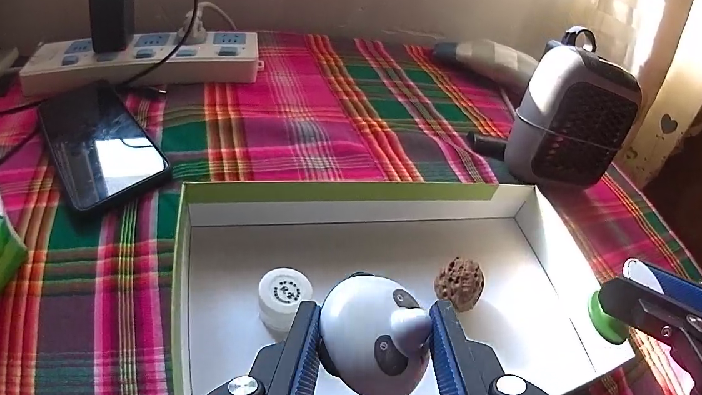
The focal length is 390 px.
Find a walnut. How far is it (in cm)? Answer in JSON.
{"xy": [460, 280], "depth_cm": 20.5}
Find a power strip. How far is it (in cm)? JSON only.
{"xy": [138, 61], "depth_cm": 28.4}
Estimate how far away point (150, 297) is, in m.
0.175
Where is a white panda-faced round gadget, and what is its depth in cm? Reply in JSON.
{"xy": [369, 346], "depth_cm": 10.5}
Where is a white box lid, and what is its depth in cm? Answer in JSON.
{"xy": [547, 227], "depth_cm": 25.9}
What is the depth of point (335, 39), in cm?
46.2
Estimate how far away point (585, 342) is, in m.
0.221
